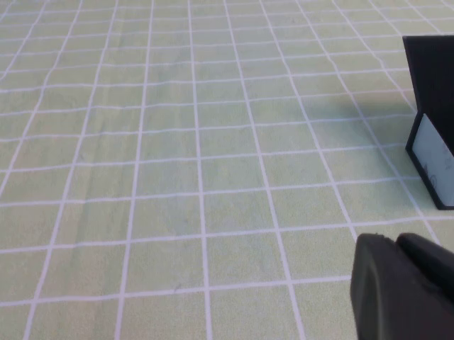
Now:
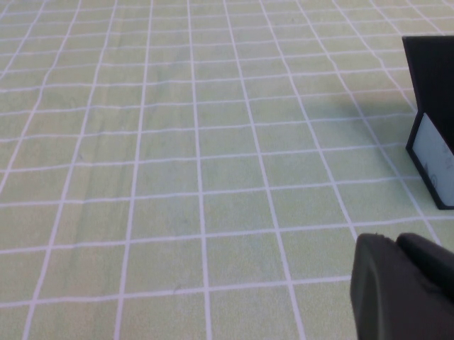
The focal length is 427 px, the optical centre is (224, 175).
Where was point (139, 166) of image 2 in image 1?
[140, 166]
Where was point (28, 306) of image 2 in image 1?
[29, 305]
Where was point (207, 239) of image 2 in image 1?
[207, 238]
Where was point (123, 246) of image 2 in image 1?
[124, 245]
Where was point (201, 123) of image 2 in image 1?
[201, 124]
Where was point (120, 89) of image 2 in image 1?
[121, 89]
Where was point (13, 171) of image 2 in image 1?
[14, 170]
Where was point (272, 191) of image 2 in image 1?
[272, 191]
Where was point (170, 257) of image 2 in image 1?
[171, 257]
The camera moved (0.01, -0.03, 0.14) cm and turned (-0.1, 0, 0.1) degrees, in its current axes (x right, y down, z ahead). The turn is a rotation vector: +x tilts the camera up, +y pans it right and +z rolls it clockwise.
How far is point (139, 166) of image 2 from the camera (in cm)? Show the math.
In image 1: (140, 166)
Lens distortion: small
With the camera's turn undone = (140, 166) rotated by (0.1, 0, -0.1) degrees = (140, 165)
Disparity in x = 140 - 139 = 1 px, too small to triangulate
Depth ≈ 34.3 cm
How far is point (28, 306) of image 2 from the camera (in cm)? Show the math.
In image 1: (29, 305)
Lens distortion: small
With the camera's turn undone = (29, 305) rotated by (0.1, 0, -0.1) degrees = (29, 305)
Disparity in x = 29 - 28 = 1 px, too small to triangulate
Depth ≈ 25.6 cm
